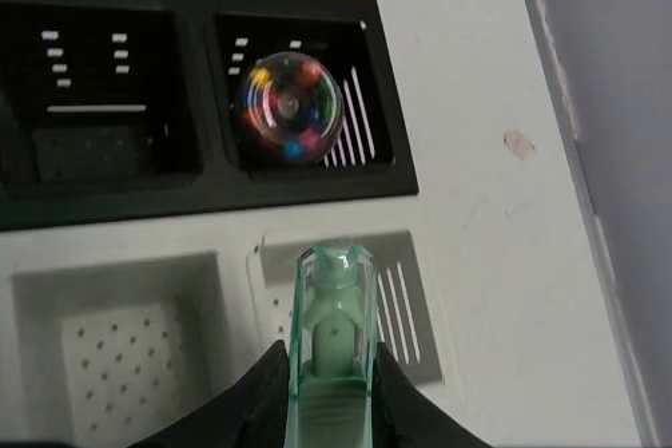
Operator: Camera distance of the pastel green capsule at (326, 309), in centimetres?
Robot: roughly 13.2 centimetres
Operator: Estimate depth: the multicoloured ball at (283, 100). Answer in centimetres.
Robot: roughly 22.1 centimetres
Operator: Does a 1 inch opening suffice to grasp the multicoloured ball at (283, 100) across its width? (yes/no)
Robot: no
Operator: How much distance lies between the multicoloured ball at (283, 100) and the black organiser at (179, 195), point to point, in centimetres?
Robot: roughly 5.9 centimetres
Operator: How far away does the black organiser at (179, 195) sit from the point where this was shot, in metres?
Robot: roughly 0.219 metres
